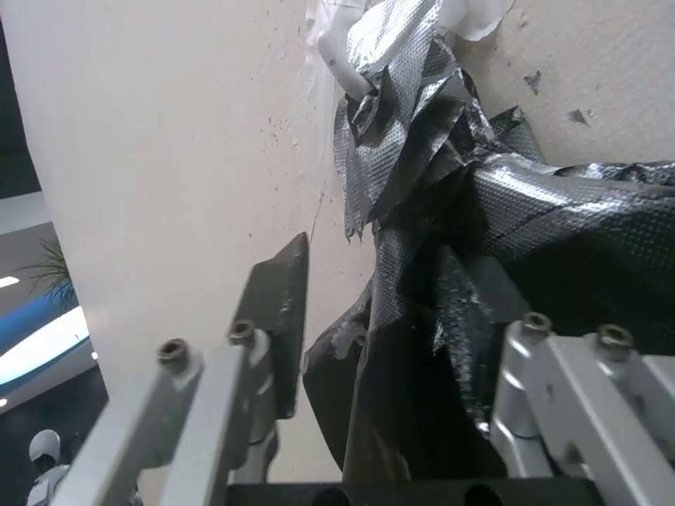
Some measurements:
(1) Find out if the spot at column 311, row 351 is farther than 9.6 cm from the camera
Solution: Yes.
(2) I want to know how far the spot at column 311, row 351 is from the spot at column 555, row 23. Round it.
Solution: 18 cm.
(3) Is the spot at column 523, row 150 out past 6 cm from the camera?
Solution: Yes.
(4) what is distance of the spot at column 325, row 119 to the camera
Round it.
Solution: 19 cm.
